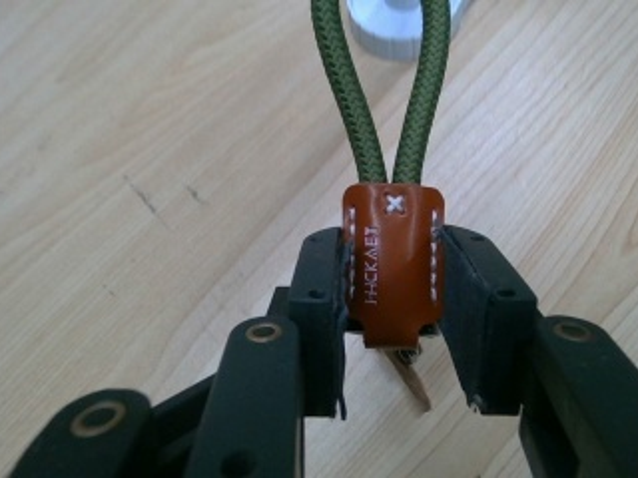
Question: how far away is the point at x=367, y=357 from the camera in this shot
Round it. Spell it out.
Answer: Nineteen centimetres.

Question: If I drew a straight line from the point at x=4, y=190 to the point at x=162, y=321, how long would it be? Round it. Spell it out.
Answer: Twelve centimetres.

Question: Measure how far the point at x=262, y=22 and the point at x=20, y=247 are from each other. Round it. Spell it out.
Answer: Eighteen centimetres.

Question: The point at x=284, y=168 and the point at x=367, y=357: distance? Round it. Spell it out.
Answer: Ten centimetres.

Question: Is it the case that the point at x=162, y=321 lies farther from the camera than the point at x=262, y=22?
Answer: No.

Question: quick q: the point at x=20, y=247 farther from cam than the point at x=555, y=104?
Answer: Yes.

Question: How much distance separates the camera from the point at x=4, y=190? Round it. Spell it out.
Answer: Twenty-five centimetres.

